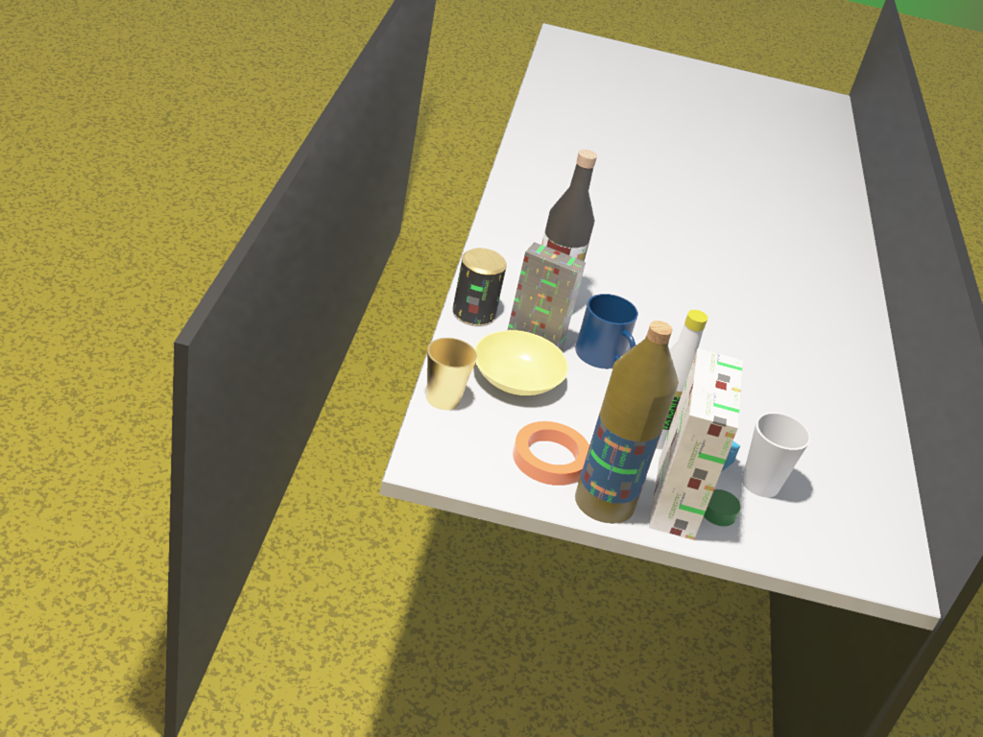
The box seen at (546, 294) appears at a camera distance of one hundred ninety-five centimetres.
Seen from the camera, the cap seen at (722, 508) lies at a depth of one hundred seventy-five centimetres.
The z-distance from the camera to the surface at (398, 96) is two hundred ninety centimetres.
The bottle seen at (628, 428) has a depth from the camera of one hundred sixty-two centimetres.
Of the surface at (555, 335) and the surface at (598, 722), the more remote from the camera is the surface at (598, 722).
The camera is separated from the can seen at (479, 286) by one hundred ninety-eight centimetres.
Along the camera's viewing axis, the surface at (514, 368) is one hundred ninety-five centimetres out.
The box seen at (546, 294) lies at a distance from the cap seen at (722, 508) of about forty-four centimetres.
